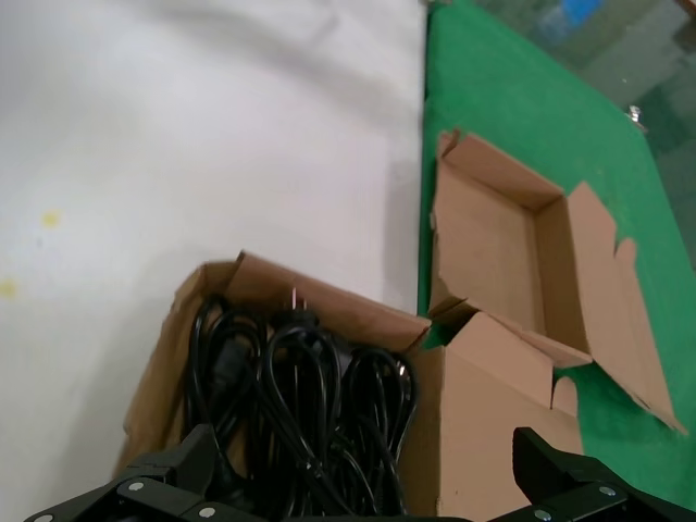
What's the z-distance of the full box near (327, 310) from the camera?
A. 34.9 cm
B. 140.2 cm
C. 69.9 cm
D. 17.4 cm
A.
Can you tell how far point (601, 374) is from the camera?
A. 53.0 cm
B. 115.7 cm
A.
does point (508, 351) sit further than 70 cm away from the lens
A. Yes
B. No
B.
